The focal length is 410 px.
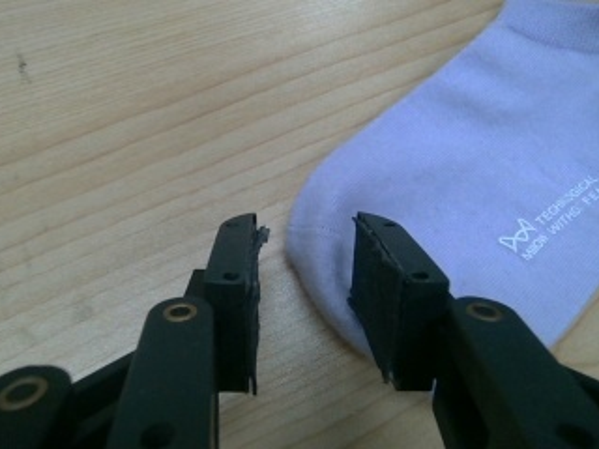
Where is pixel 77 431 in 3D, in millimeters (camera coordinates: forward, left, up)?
(57, 33, -30)

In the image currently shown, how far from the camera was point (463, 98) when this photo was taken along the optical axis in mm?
152

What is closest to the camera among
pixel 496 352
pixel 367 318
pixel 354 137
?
pixel 496 352

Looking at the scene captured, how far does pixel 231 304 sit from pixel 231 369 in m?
0.014

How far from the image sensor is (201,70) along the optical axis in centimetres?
15.1

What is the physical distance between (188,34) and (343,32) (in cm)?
6.2

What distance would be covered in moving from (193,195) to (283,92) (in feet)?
0.172

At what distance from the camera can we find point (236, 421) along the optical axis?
10.6cm

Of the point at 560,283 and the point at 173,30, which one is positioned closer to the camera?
the point at 560,283

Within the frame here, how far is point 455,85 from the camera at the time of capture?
0.506 ft

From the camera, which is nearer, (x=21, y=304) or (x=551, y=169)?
(x=21, y=304)

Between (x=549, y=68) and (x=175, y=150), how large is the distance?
0.143 meters

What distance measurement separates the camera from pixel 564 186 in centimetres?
14.1

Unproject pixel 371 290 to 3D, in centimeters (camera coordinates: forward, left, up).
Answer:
(8.6, -1.5, -1.4)

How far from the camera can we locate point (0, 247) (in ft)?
0.386

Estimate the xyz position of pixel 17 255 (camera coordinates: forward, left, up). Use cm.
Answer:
(11.7, 8.7, -1.0)

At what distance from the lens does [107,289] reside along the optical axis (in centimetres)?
11.6

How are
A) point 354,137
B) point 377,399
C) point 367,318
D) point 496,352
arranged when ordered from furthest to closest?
point 354,137 > point 377,399 > point 367,318 > point 496,352

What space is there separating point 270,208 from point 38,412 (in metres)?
0.090

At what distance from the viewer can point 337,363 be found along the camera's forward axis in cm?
11.5

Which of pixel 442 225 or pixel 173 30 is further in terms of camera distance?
pixel 173 30

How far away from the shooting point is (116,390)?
0.064 metres

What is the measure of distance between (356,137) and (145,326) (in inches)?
3.93
